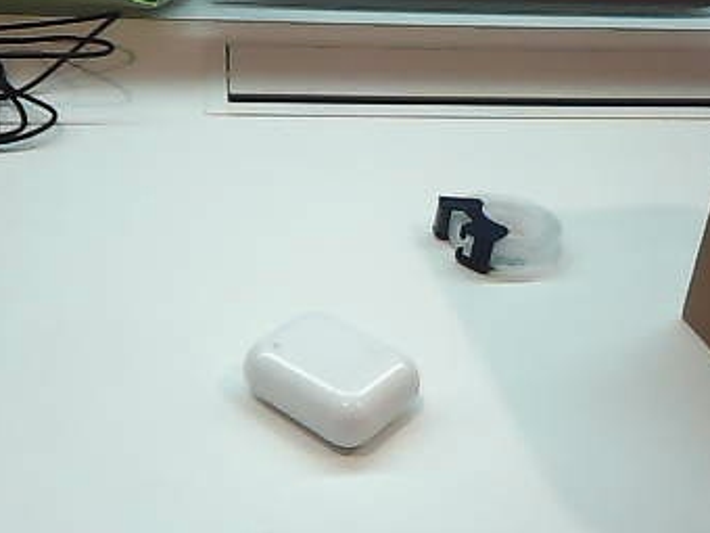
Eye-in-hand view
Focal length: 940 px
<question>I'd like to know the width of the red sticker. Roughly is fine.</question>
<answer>There isn't a red sticker in this view.</answer>
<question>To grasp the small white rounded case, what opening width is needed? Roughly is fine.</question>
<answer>about 5 cm</answer>
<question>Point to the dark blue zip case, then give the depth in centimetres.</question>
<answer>There isn't a dark blue zip case in this view.</answer>
